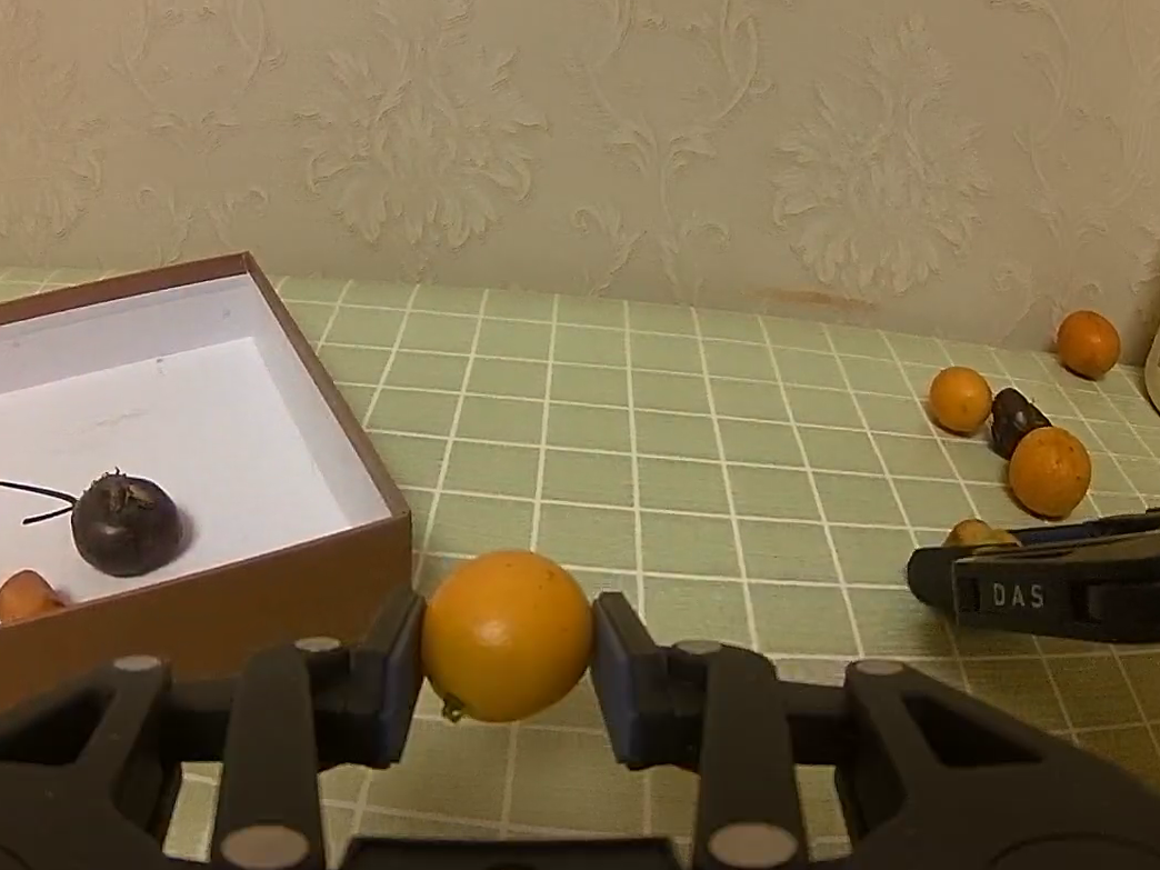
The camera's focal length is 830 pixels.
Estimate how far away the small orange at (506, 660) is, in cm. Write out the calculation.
Actual span ≈ 3.0 cm
Opposite edges: (506, 551), (506, 721)
Span in the image = 721 - 551 = 170 px
Depth = focal length * actual span / span in the image = 830 * 3.0 / 170 = 14.6 cm
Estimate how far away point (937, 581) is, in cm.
24.7
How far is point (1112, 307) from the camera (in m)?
0.447
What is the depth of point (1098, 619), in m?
0.159
